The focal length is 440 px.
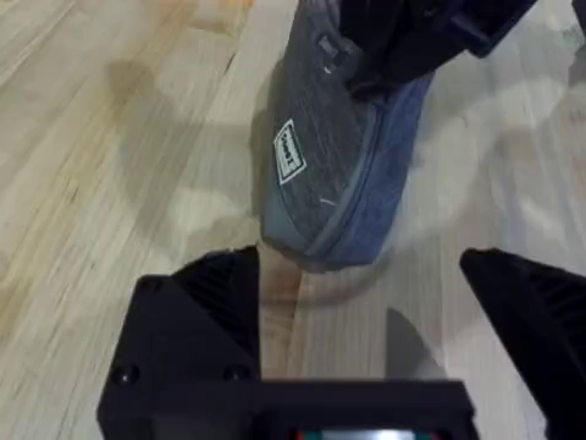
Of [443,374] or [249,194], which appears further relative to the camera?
[249,194]

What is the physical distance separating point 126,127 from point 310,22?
14.0 cm

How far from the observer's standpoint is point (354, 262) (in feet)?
0.885

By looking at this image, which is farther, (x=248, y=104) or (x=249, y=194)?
(x=248, y=104)

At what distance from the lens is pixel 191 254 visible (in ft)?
0.849

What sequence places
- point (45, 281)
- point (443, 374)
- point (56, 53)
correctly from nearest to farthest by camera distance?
1. point (45, 281)
2. point (443, 374)
3. point (56, 53)

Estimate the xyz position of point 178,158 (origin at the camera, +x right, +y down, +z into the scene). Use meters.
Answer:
(-0.077, -0.042, 0.296)

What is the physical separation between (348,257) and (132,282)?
123mm

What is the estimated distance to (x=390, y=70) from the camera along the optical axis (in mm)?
190

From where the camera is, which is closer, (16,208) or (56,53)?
(16,208)

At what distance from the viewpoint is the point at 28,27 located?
0.329 meters

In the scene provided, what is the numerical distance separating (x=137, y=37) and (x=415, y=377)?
1.056 feet

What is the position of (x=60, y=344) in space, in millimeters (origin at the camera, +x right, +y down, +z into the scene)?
(-115, 61, 212)

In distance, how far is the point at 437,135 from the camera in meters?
0.382

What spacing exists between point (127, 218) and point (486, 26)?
205 mm

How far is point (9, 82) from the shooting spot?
0.295 m

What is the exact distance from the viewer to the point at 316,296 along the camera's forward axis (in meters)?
0.266

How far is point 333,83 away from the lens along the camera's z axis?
23.9 centimetres

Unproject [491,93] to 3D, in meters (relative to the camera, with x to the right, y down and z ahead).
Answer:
(0.188, -0.120, 0.438)

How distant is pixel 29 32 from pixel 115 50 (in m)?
0.064

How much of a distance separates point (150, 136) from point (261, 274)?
12.6 cm

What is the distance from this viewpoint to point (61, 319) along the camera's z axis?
21.9cm

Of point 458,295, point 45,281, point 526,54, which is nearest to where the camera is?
point 45,281
